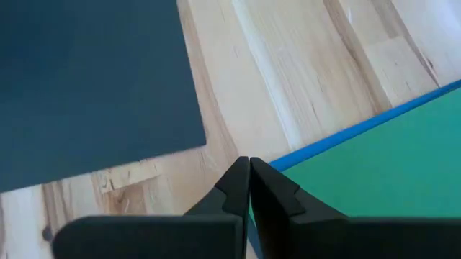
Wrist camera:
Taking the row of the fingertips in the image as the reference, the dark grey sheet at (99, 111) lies above it.
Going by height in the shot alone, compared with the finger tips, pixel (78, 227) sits lower.
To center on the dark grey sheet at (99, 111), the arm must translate left.
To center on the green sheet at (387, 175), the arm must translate right.
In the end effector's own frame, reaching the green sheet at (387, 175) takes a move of 0.101 m right, 0.032 m down and 0.047 m forward.
